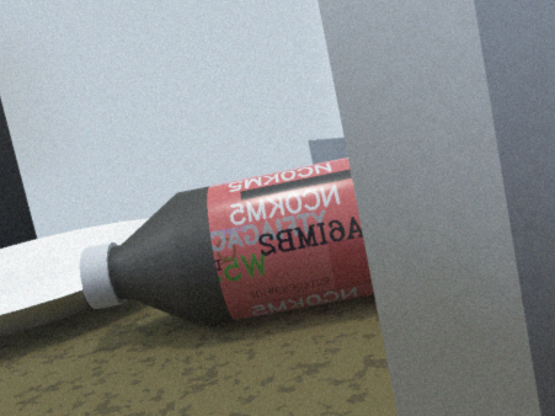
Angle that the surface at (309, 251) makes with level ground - 89 degrees
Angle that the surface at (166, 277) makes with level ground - 89 degrees
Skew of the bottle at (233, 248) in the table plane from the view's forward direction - 88 degrees
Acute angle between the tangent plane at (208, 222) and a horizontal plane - 51 degrees
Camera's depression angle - 10 degrees
